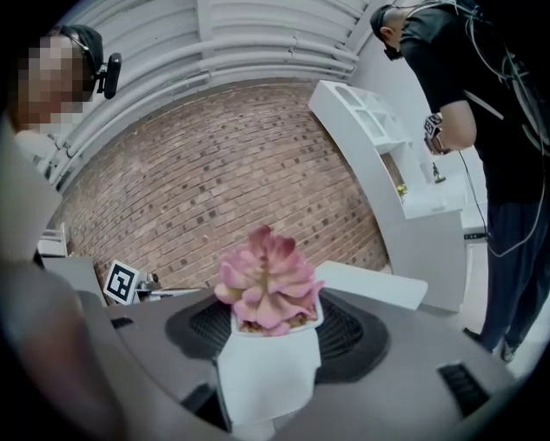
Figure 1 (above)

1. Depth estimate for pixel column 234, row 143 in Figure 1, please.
81.1 centimetres
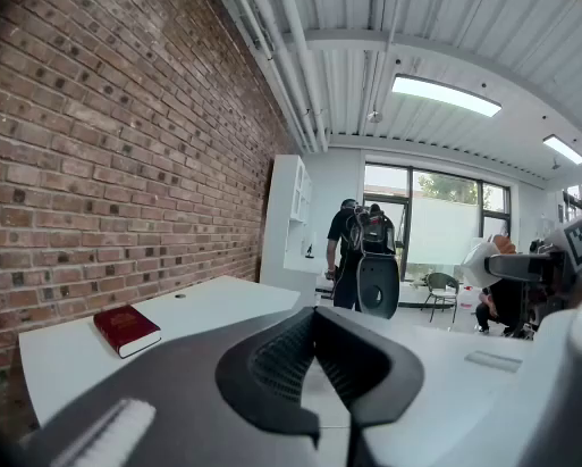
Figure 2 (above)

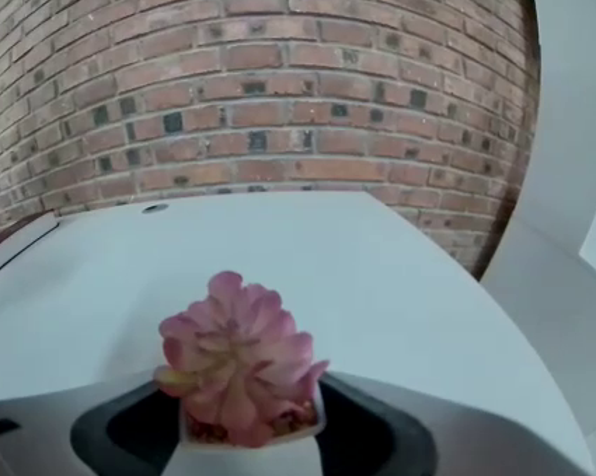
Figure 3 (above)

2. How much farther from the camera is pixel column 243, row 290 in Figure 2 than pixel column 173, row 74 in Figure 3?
72.4 centimetres
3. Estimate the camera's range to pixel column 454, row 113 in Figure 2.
137.3 centimetres
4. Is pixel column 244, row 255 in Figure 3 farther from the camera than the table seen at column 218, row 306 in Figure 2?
no
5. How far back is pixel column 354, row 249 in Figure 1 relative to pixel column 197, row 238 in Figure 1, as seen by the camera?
17.9 centimetres
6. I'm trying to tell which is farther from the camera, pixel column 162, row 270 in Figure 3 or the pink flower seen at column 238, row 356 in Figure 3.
pixel column 162, row 270 in Figure 3
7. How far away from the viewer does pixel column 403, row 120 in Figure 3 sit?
45.9 centimetres
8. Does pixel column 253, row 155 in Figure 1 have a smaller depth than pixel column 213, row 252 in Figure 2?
yes
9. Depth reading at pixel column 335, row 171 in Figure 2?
278.7 centimetres
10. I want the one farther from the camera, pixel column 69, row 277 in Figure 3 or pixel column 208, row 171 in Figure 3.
pixel column 208, row 171 in Figure 3
